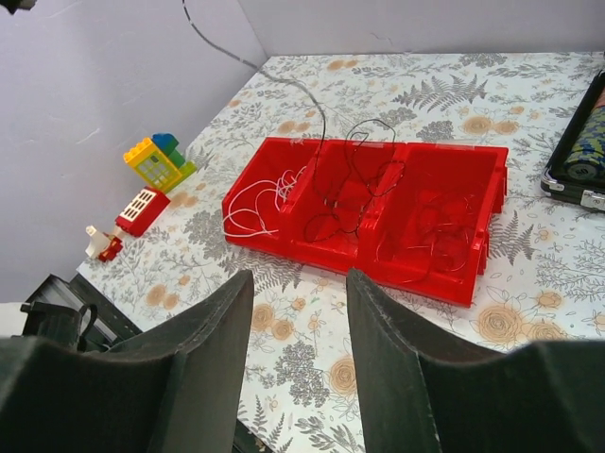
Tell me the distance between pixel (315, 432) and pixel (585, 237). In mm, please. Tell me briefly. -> The distance separating pixel (315, 432) and pixel (585, 237) is roughly 361 mm.
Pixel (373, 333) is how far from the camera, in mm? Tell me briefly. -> The camera depth at pixel (373, 333) is 94 mm.
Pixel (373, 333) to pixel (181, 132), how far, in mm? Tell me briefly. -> The distance of pixel (373, 333) from pixel (181, 132) is about 910 mm.
